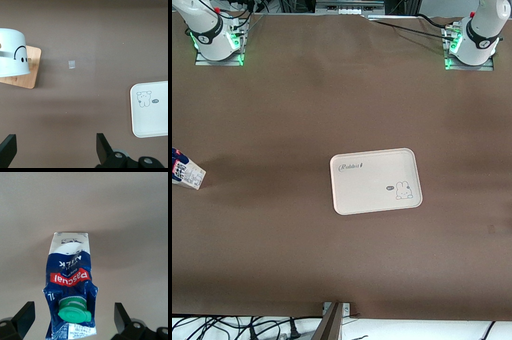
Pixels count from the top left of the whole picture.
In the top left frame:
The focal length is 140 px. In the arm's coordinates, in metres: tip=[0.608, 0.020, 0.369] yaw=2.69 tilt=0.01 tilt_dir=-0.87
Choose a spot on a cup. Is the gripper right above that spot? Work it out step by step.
Cup: pixel (3, 52)
Where the gripper would land: (64, 93)
Gap right in the image ≈ -0.101 m
Gap up in the image ≈ 0.117 m
Image right, in the arm's axes = (cos(yaw), sin(yaw)) = (cos(2.69), sin(2.69)) = (-0.900, 0.436)
Image up, in the arm's axes = (-sin(yaw), cos(yaw)) = (-0.436, -0.900)
Move = gap right × image right + gap up × image up = -0.101 × (-0.900, 0.436) + 0.117 × (-0.436, -0.900) = (0.040, -0.149) m
Goal = tip + move = (0.608, 0.020) + (0.040, -0.149) = (0.648, -0.129) m
Distance to move = √(0.040² + (-0.149)²) = 0.154 m
Lined up (within 0.02 m)? 0.154 ≥ 0.02, so no
